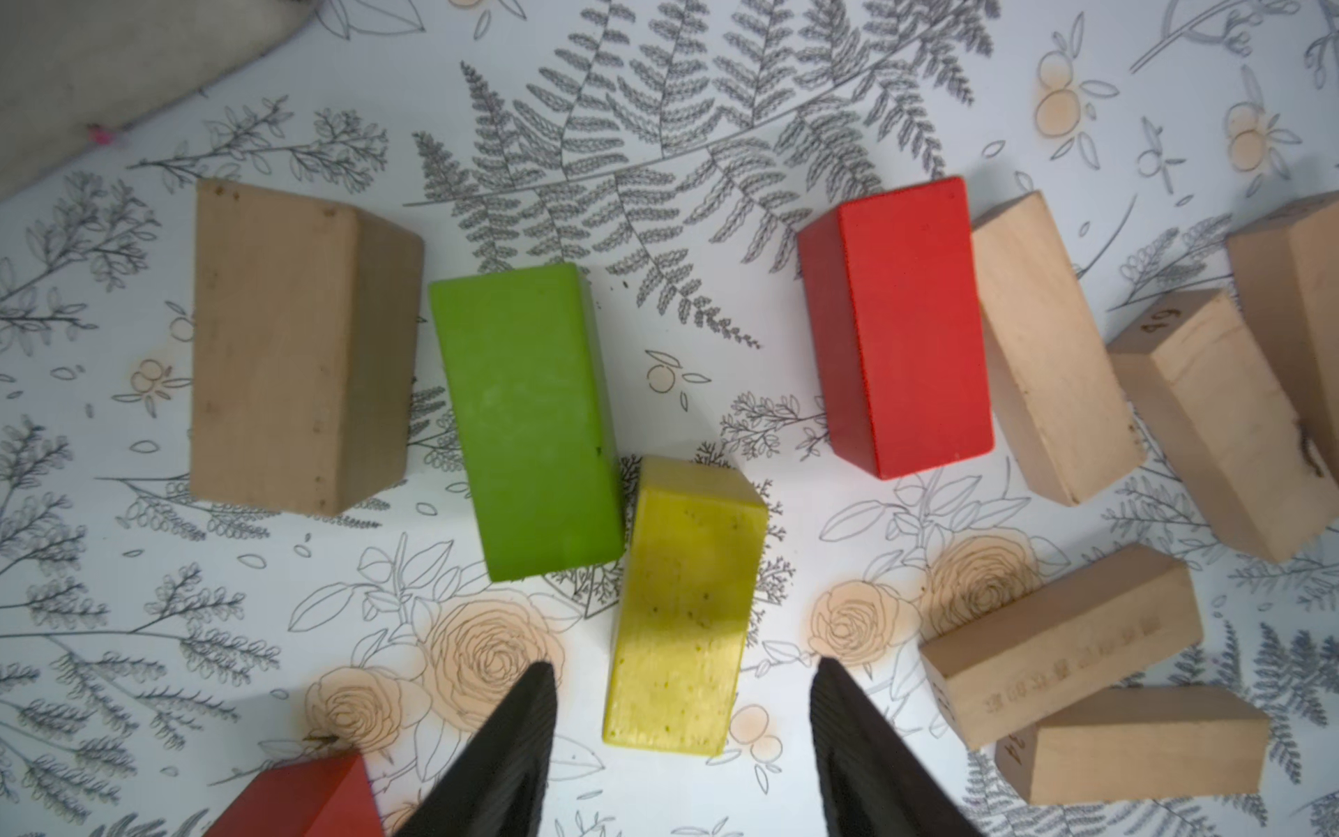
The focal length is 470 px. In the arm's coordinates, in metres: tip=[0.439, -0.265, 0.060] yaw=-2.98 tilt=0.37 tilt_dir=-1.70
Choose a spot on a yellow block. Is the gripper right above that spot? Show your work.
Yellow block: pixel (686, 609)
Spot straight below the gripper: (670, 644)
Gap right in the image ≈ 0.004 m
Gap up in the image ≈ 0.007 m
Image right, in the arm's axes = (cos(yaw), sin(yaw)) = (cos(-2.98), sin(-2.98)) = (-0.987, -0.161)
Image up, in the arm's axes = (-sin(yaw), cos(yaw)) = (0.161, -0.987)
Move = gap right · image right + gap up · image up = 0.004 · (-0.987, -0.161) + 0.007 · (0.161, -0.987) = (-0.003, -0.008) m
Goal = tip + move = (0.439, -0.265) + (-0.003, -0.008) = (0.436, -0.273) m
Distance to move = √((-0.003)² + (-0.008)²) = 0.009 m
Lined up (within 0.02 m)? 0.009 < 0.02, so yes
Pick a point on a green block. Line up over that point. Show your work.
Green block: pixel (528, 421)
Spot straight below the gripper: (670, 644)
Gap right in the image ≈ -0.030 m
Gap up in the image ≈ 0.048 m
Image right, in the arm's axes = (cos(yaw), sin(yaw)) = (cos(-2.98), sin(-2.98)) = (-0.987, -0.161)
Image up, in the arm's axes = (-sin(yaw), cos(yaw)) = (0.161, -0.987)
Move = gap right · image right + gap up · image up = -0.030 · (-0.987, -0.161) + 0.048 · (0.161, -0.987) = (0.037, -0.043) m
Goal = tip + move = (0.439, -0.265) + (0.037, -0.043) = (0.476, -0.308) m
Distance to move = √(0.037² + (-0.043)²) = 0.057 m
Lined up before moving (within 0.02 m)? 0.057 ≥ 0.02, so no
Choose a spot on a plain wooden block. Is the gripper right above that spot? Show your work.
Plain wooden block: pixel (1049, 348)
Spot straight below the gripper: (670, 644)
Gap right in the image ≈ 0.099 m
Gap up in the image ≈ 0.062 m
Image right, in the arm's axes = (cos(yaw), sin(yaw)) = (cos(-2.98), sin(-2.98)) = (-0.987, -0.161)
Image up, in the arm's axes = (-sin(yaw), cos(yaw)) = (0.161, -0.987)
Move = gap right · image right + gap up · image up = 0.099 · (-0.987, -0.161) + 0.062 · (0.161, -0.987) = (-0.088, -0.077) m
Goal = tip + move = (0.439, -0.265) + (-0.088, -0.077) = (0.351, -0.342) m
Distance to move = √((-0.088)² + (-0.077)²) = 0.117 m
Lined up (within 0.02 m)? 0.117 ≥ 0.02, so no
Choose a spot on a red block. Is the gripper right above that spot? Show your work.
Red block: pixel (906, 326)
Spot straight below the gripper: (670, 644)
Gap right in the image ≈ 0.052 m
Gap up in the image ≈ 0.066 m
Image right, in the arm's axes = (cos(yaw), sin(yaw)) = (cos(-2.98), sin(-2.98)) = (-0.987, -0.161)
Image up, in the arm's axes = (-sin(yaw), cos(yaw)) = (0.161, -0.987)
Move = gap right · image right + gap up · image up = 0.052 · (-0.987, -0.161) + 0.066 · (0.161, -0.987) = (-0.041, -0.074) m
Goal = tip + move = (0.439, -0.265) + (-0.041, -0.074) = (0.398, -0.339) m
Distance to move = √((-0.041)² + (-0.074)²) = 0.085 m
Lined up (within 0.02 m)? 0.085 ≥ 0.02, so no
